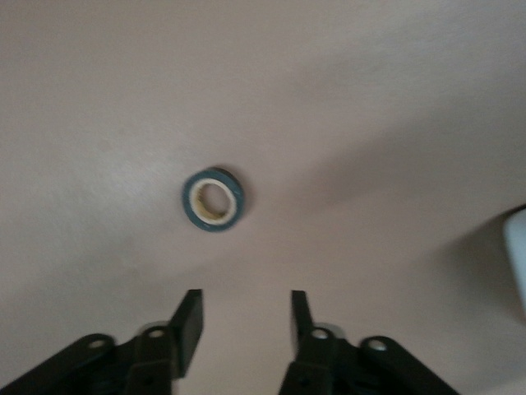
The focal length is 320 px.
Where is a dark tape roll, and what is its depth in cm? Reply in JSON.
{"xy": [210, 221], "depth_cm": 27.1}
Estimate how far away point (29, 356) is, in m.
0.324
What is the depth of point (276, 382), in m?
0.325
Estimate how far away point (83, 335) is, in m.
0.316
